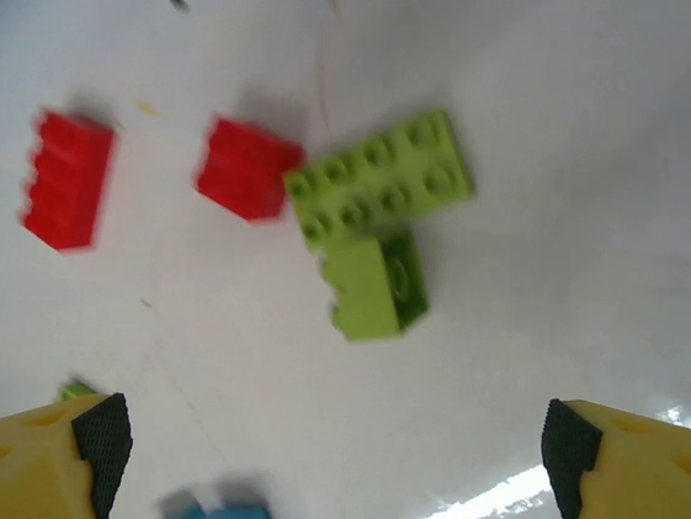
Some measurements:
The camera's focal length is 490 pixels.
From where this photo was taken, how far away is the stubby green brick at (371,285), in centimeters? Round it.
~15 centimeters.

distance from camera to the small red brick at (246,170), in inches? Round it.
~7 inches.

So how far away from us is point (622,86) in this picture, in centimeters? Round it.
~14 centimeters.

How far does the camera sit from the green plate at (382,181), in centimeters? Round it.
~16 centimeters.

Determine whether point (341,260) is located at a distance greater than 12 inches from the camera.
No.

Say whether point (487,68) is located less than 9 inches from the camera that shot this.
Yes.

